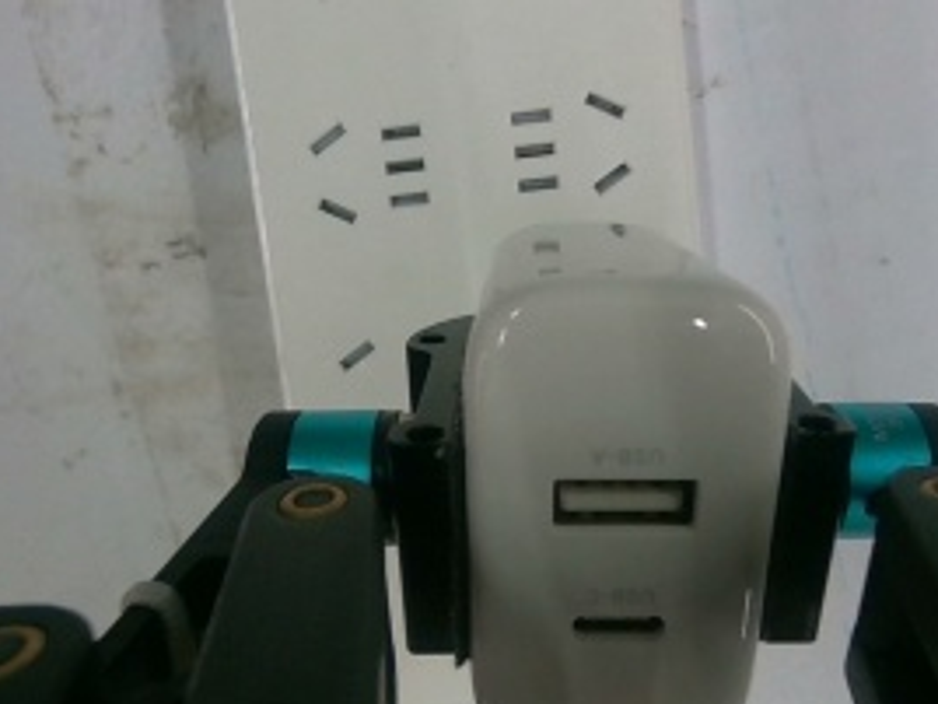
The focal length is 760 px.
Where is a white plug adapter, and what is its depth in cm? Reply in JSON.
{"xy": [628, 362], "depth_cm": 7.8}
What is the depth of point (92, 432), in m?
0.185
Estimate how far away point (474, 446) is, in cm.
8.2
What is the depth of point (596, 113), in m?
0.146
